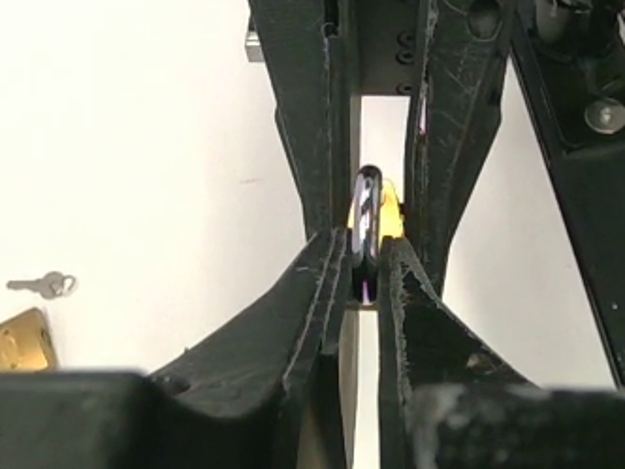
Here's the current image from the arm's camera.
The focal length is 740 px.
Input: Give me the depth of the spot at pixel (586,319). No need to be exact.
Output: 45 centimetres.
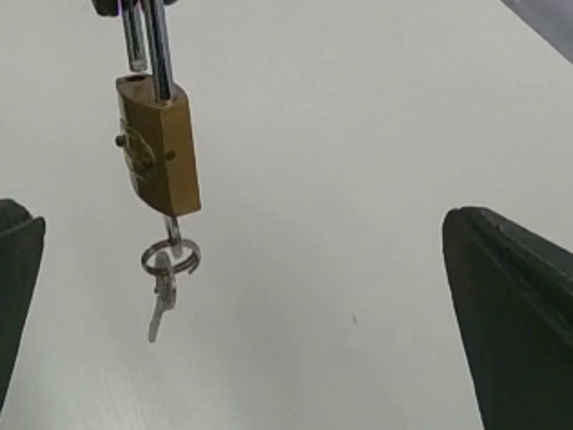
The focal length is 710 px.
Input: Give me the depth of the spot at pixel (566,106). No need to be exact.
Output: 71 centimetres.
